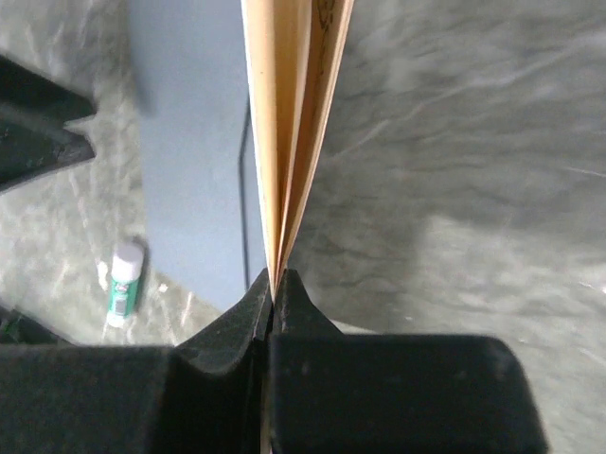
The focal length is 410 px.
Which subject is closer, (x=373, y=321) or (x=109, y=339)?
(x=373, y=321)

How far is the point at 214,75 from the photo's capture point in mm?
200

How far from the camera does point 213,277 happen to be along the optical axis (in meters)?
0.264

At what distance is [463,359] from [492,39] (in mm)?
132

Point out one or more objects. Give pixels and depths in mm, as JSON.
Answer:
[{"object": "envelope", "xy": [191, 143], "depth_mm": 227}]

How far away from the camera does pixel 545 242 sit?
14.8cm

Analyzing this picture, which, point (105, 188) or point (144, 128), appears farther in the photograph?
point (105, 188)

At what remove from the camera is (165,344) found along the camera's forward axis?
33.7 cm

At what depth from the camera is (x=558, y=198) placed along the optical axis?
14.1 cm

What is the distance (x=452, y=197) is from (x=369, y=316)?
7.7 centimetres

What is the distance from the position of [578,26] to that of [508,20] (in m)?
0.019

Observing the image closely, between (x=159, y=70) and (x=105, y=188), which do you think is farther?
(x=105, y=188)

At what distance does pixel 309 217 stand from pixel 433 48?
9.3 cm

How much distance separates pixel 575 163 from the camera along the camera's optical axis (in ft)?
0.439

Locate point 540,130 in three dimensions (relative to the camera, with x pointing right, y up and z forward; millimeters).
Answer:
(78, 32, 135)

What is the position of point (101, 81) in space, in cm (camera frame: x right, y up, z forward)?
(-12.5, 9.0, 25.0)

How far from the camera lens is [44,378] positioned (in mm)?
32

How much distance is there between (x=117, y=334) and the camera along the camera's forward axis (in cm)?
38.3
